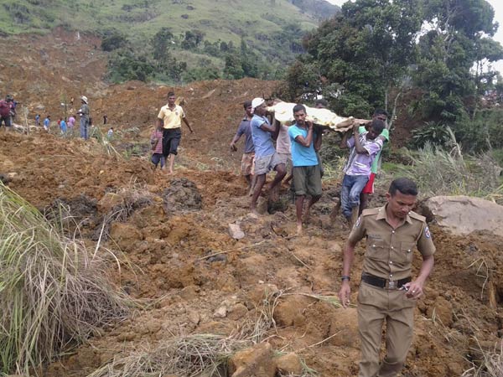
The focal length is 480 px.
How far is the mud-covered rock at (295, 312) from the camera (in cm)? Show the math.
Endpoints: (276, 303), (311, 303)
Physical span ≈ 25.8 cm
Span in the image = 311 − 276 = 35 px
Depth = focal length × physical span ÷ span in the image = 480 × 25.8 ÷ 35 = 353.8 cm
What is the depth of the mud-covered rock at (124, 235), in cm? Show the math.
Endpoints: (112, 224), (134, 246)
Physical span ≈ 30.4 cm
Span in the image = √((134 − 112)² + (246 − 224)²) = 31 px
Depth = focal length × physical span ÷ span in the image = 480 × 30.4 ÷ 31 = 470.7 cm
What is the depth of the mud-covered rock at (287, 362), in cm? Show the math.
Endpoints: (275, 363), (302, 363)
Physical span ≈ 16.2 cm
Span in the image = 302 − 275 = 27 px
Depth = focal length × physical span ÷ span in the image = 480 × 16.2 ÷ 27 = 288.0 cm
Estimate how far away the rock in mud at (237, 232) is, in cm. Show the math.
Endpoints: (228, 231), (243, 231)
Physical span ≈ 15.9 cm
Span in the image = 243 − 228 = 15 px
Depth = focal length × physical span ÷ span in the image = 480 × 15.9 ÷ 15 = 508.8 cm
